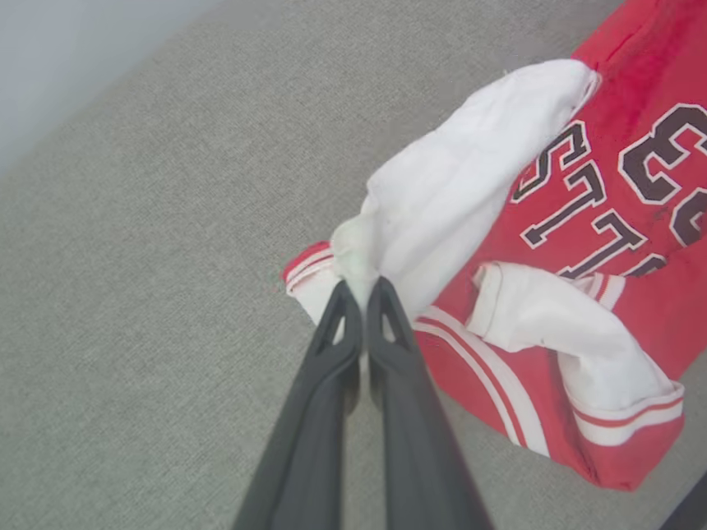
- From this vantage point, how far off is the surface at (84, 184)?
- Depth: 32.4 cm.
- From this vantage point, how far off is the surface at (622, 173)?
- Depth: 24.4 cm.
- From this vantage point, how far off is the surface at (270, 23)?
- Depth: 34.5 cm.
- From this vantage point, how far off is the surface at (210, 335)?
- Depth: 25.9 cm.
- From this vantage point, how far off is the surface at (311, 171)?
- Depth: 28.2 cm.
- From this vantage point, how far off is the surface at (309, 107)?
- Depth: 30.0 cm.
